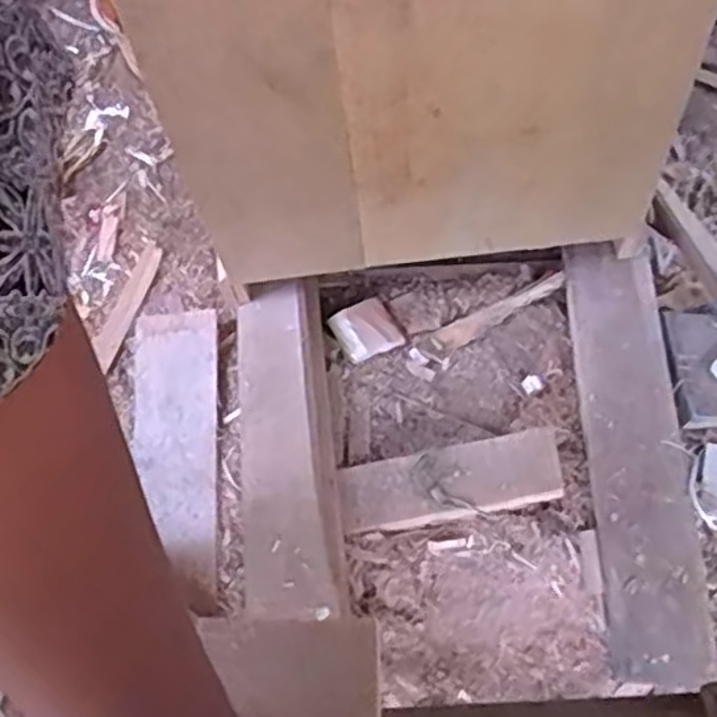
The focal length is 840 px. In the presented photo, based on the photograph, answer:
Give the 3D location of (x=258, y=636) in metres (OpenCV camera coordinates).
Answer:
(-0.050, 0.138, 0.421)

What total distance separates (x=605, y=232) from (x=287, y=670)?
3.159 ft

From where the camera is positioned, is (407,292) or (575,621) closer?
(575,621)

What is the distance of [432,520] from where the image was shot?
1.158 meters

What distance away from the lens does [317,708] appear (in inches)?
15.72

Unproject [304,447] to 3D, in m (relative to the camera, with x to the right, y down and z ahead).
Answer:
(-0.075, 0.125, 1.173)

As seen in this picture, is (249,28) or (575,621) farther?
(575,621)

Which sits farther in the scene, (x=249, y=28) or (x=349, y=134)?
(x=349, y=134)

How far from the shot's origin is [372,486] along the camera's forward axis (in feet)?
3.849

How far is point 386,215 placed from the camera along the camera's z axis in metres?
1.124

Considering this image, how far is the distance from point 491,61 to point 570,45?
0.095 metres

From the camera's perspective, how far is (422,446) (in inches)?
48.81

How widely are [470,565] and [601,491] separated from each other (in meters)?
0.209

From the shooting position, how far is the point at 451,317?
1.337 metres

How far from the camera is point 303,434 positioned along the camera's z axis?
118.7 cm

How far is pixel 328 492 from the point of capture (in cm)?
116.2

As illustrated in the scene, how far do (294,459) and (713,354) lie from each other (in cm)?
67.0

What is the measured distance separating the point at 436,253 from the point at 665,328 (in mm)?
386

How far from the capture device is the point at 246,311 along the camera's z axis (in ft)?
4.285

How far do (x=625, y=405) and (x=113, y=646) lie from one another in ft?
3.544

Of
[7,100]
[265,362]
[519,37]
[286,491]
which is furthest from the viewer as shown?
[265,362]

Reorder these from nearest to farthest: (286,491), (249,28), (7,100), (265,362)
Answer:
(7,100) → (249,28) → (286,491) → (265,362)

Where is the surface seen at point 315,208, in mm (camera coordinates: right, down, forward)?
(-57, -199, 1102)
